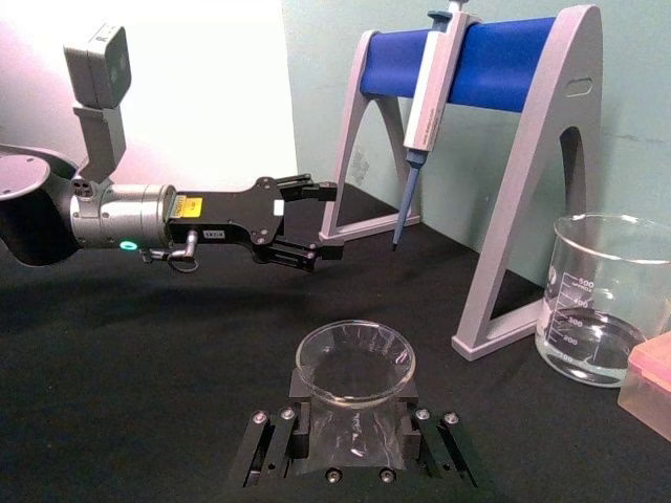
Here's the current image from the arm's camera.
From the camera's point of view, which is nearer: point x=409, y=160 or the flask at x=353, y=362? flask at x=353, y=362
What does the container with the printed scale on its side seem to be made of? It seems to be made of clear glass.
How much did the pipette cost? The photo can't show that.
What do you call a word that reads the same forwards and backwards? It is called a palindrome.
Depth reading at point x=329, y=319? I need it in m. Digits only. 0.424
Camera distance of point x=532, y=299? I need it in m. Digits only. 0.441
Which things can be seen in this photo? There is a robot arm with a gripper, a pipette on a stand, a beaker, a clear glass container held in a gripper, and part of a pinkish box.
